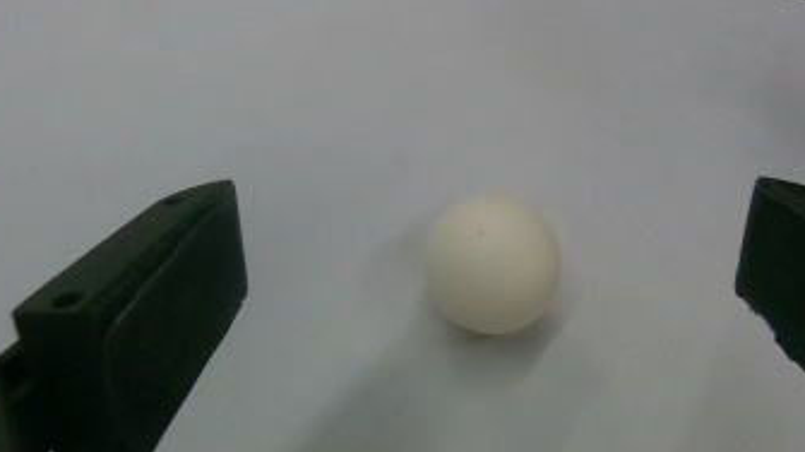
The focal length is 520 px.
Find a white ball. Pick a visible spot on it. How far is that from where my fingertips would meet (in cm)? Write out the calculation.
Where the fingertips would meet: at (482, 201), depth ≈ 11.4 cm
White ball: at (491, 256), depth ≈ 13.6 cm
Ahead = object depth - fingertip depth = 13.6 - 11.4 = 2.2 cm
Right of the fingertips ≈ 0.4 cm
Down from the fingertips ≈ 1.6 cm
Total distance = √(ahead² + right² + down²) = √(2.2² + 0.4² + 1.6²) = 2.7 cm
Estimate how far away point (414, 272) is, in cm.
17.2
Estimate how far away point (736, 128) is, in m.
0.262
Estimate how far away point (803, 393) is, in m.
0.160
